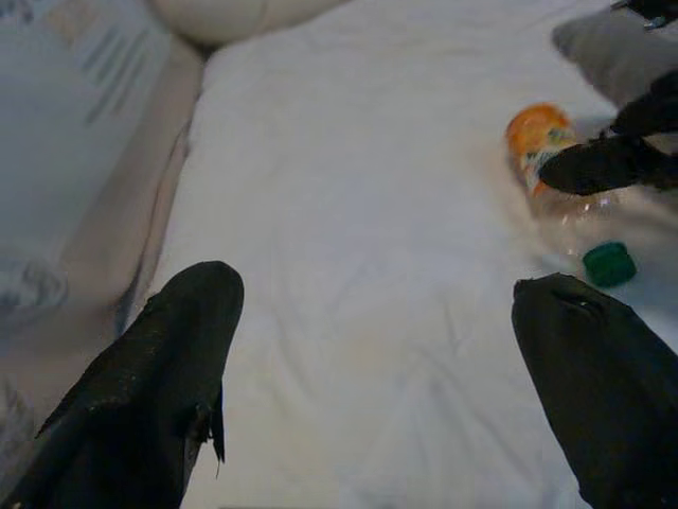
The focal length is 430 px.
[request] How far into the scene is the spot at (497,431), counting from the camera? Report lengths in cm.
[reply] 28.0 cm.
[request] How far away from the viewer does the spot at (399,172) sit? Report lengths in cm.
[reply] 46.9 cm.
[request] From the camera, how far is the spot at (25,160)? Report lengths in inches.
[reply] 15.9 in.
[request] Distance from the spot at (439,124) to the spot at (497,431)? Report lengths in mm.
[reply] 360 mm.
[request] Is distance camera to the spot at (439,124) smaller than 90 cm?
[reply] Yes.
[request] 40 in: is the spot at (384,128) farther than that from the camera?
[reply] No.
